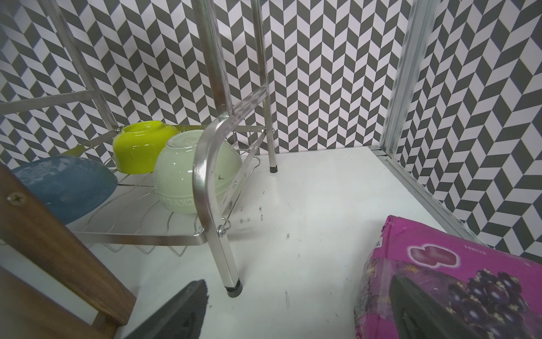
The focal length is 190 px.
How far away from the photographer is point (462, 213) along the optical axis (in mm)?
335

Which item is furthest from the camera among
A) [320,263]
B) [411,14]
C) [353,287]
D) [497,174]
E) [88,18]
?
[411,14]

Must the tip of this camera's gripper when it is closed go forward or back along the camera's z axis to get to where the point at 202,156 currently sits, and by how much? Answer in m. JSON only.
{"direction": "forward", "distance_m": 0.047}

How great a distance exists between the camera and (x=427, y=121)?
0.39m

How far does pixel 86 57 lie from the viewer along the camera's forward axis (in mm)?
353

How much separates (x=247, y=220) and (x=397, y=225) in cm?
19.6

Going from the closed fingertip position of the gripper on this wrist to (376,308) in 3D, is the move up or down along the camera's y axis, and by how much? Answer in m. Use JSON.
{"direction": "down", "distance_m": 0.044}

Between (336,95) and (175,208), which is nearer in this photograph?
(175,208)

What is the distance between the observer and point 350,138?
494 millimetres

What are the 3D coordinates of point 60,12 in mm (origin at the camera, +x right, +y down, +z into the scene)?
(-362, -249, 311)

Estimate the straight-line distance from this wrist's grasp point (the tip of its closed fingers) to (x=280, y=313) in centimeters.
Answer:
12.2

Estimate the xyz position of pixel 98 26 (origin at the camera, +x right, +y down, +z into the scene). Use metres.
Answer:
(-0.320, -0.243, 0.332)

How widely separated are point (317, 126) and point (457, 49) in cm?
26.9

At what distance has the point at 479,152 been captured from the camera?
29.9 cm

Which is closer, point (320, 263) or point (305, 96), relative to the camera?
point (320, 263)

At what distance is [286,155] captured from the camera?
465 millimetres

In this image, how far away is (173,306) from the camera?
0.07m

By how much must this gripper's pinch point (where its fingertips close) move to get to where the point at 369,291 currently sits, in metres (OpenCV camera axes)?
(0.070, 0.041, 0.066)

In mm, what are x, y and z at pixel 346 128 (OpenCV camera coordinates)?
(166, -112, 481)

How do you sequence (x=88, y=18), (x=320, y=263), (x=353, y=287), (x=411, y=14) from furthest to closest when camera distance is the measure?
(x=411, y=14)
(x=88, y=18)
(x=320, y=263)
(x=353, y=287)

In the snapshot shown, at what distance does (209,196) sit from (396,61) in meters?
0.48

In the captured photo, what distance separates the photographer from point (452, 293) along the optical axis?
0.15 metres

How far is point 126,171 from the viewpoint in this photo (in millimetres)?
278

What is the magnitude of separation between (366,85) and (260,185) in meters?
0.32

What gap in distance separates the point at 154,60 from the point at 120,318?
0.39 meters

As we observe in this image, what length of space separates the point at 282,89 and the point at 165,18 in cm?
24.1

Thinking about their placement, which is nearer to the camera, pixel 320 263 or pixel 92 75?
pixel 320 263
